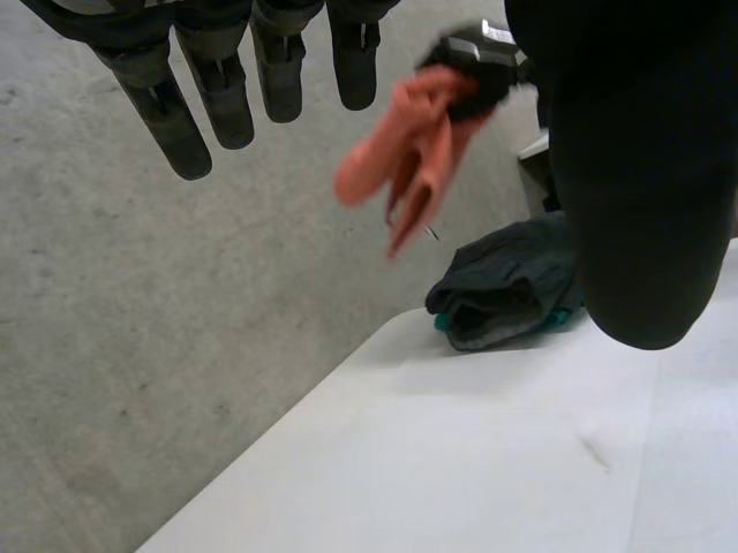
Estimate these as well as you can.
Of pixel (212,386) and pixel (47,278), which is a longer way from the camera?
pixel (212,386)
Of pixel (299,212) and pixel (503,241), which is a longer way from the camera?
pixel (299,212)
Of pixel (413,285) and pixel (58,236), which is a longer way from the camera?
pixel (413,285)
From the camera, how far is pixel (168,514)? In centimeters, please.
59.3 cm
